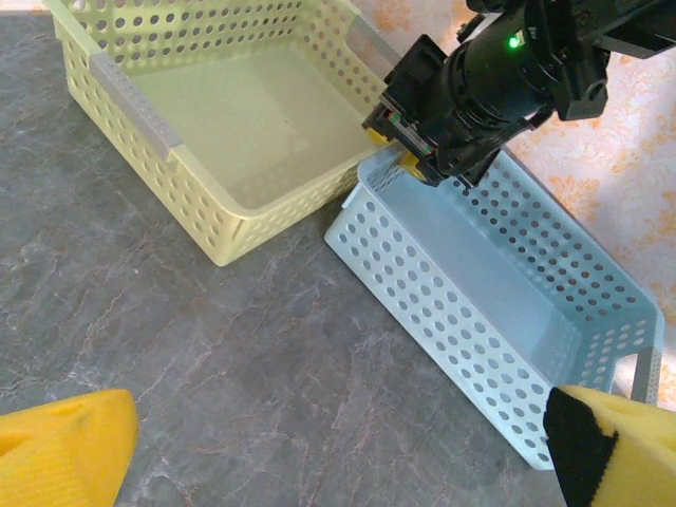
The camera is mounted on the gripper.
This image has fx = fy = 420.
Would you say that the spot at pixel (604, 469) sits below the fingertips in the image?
Yes.

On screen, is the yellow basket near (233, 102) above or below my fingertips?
Above.

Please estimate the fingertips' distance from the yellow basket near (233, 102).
0.372 metres.

